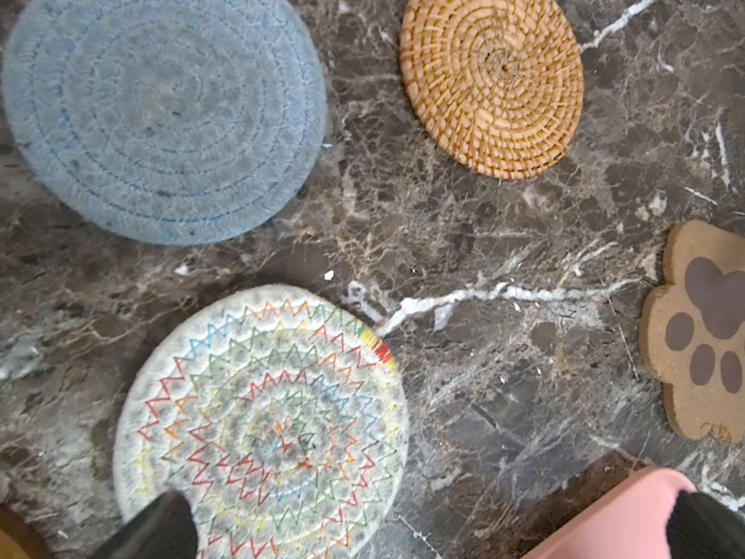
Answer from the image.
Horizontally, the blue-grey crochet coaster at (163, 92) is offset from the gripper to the left.
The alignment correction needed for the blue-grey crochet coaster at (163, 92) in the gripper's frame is 9.8cm left and 5.6cm up.
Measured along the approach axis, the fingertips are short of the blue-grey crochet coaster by 11.8cm.
